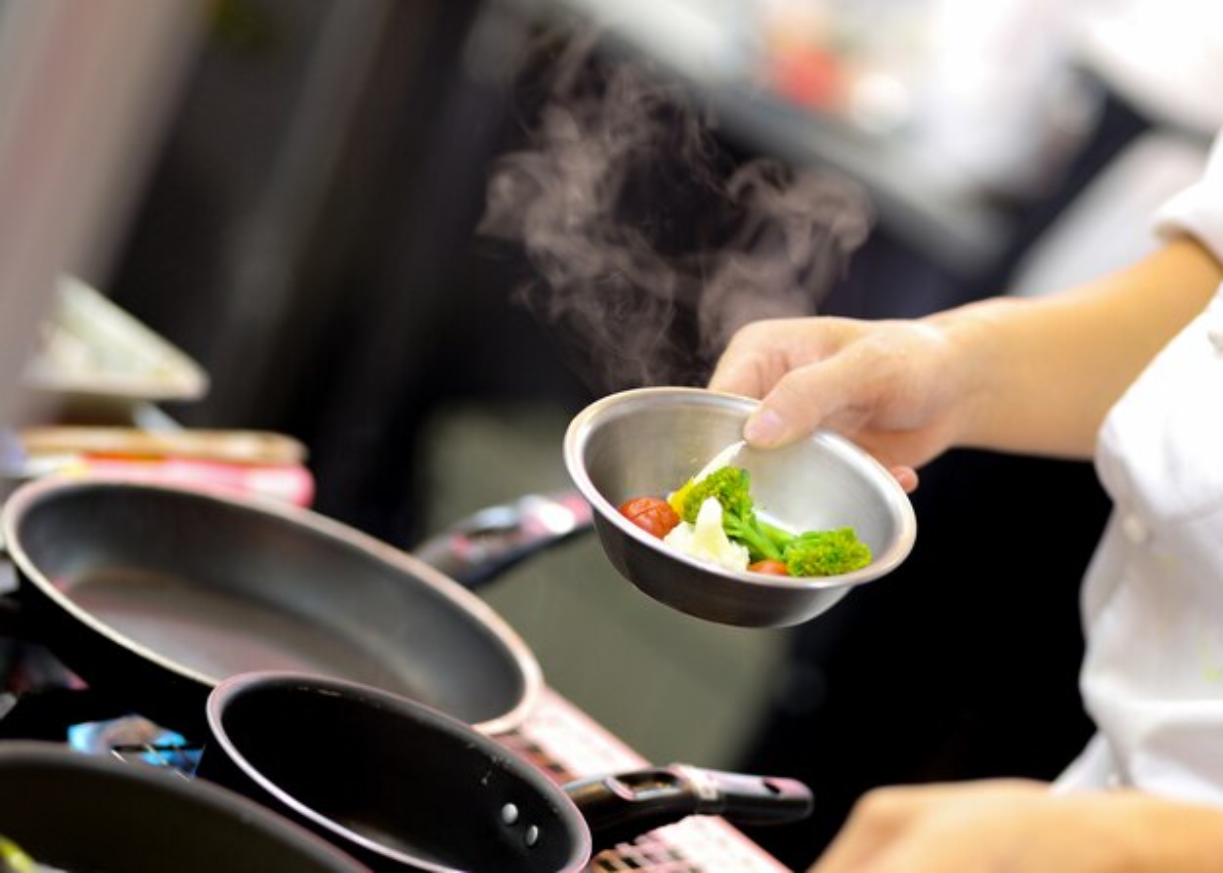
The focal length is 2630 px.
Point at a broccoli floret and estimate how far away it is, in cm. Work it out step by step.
Pixel: (731, 508)
Edge pixels: (688, 483), (780, 553)
Apparent size = sqrt((780 - 688)^2 + (553 - 483)^2) = 116 px
Actual size: about 5.1 cm
Distance = focal length * actual size / apparent size = 2630 * 5.1 / 116 = 115.6 cm
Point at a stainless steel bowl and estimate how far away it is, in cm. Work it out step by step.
Pixel: (780, 491)
Edge pixels: (565, 452), (905, 553)
Apparent size = sqrt((905 - 565)^2 + (553 - 452)^2) = 355 px
Actual size: about 16.0 cm
Distance = focal length * actual size / apparent size = 2630 * 16.0 / 355 = 118.5 cm
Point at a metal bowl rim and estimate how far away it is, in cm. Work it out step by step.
Pixel: (745, 579)
Edge pixels: (565, 442), (913, 543)
Apparent size = sqrt((913 - 565)^2 + (543 - 442)^2) = 362 px
Actual size: about 15.9 cm
Distance = focal length * actual size / apparent size = 2630 * 15.9 / 362 = 115.5 cm
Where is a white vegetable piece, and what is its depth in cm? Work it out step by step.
Pixel: (708, 540)
Edge pixels: (680, 522), (747, 563)
Apparent size = sqrt((747 - 680)^2 + (563 - 522)^2) = 79 px
Actual size: about 3.4 cm
Distance = focal length * actual size / apparent size = 2630 * 3.4 / 79 = 113.2 cm
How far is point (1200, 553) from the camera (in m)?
1.404
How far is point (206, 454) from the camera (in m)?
1.758
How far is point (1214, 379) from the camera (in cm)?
138.6
